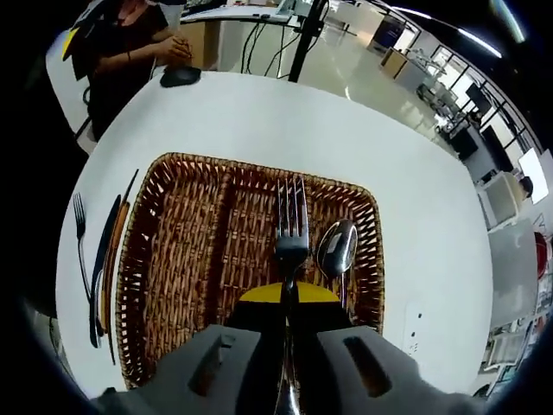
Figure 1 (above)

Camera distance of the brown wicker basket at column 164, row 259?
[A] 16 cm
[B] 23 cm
A
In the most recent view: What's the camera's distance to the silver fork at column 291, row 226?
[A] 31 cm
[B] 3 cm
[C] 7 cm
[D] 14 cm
D
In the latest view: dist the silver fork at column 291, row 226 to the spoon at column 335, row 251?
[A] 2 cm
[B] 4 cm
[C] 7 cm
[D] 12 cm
C
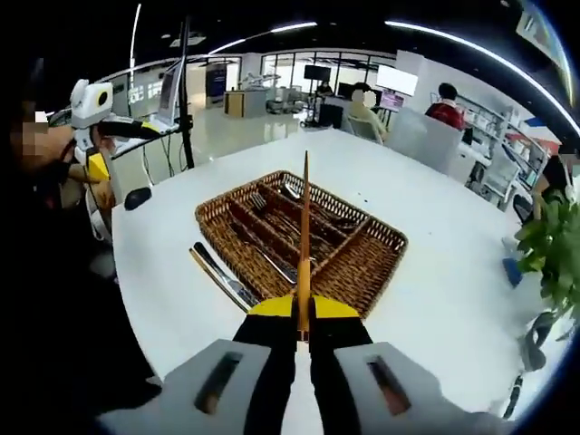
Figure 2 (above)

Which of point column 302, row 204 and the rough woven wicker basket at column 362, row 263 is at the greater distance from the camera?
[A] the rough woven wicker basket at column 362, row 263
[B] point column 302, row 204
B
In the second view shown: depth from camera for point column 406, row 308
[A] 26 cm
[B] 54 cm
A
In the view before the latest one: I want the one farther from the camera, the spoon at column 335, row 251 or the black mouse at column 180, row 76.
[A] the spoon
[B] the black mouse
B
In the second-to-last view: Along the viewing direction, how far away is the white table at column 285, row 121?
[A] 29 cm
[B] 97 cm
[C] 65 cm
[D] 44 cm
A
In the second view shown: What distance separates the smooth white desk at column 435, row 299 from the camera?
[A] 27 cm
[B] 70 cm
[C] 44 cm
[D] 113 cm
A
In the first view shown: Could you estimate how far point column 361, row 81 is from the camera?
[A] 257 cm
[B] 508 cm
A
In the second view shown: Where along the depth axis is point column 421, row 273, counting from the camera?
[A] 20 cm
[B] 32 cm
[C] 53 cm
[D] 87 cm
B
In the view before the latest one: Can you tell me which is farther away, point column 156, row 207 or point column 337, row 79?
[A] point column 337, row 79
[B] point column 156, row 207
A
